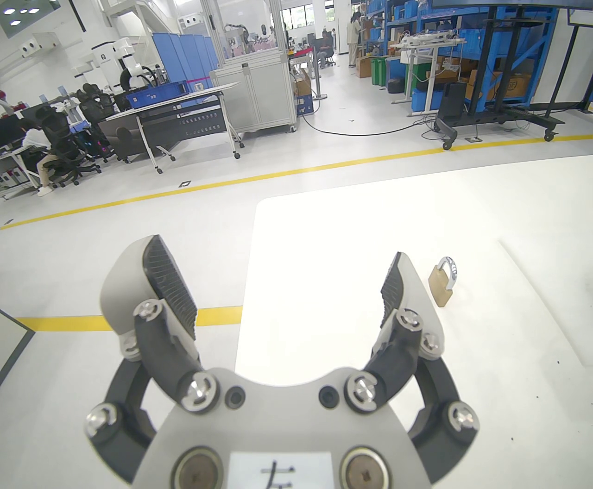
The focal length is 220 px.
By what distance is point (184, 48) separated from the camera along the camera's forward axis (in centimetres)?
536.8

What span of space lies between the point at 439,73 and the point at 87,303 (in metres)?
3.954

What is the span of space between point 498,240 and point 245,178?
2.108 metres

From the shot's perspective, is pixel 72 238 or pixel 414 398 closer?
pixel 414 398

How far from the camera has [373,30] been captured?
491.4 cm

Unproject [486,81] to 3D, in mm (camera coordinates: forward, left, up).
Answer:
(2013, -1987, 1639)

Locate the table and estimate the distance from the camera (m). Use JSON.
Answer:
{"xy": [463, 209], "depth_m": 0.393}

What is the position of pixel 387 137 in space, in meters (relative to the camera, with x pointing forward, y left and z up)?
(2.278, -1.045, 1.122)

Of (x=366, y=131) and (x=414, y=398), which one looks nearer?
(x=414, y=398)

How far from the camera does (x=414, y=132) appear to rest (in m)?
2.264

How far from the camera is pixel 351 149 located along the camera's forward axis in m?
2.234

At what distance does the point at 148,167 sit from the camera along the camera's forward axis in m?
2.974

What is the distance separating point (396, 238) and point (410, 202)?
10.8 cm

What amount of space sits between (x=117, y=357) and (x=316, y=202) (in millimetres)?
1297

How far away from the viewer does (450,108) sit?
1.911 m

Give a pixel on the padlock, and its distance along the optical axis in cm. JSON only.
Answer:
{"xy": [443, 283], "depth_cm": 26.4}

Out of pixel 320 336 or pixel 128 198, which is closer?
pixel 320 336

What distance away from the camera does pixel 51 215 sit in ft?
8.250

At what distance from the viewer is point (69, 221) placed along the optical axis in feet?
7.428
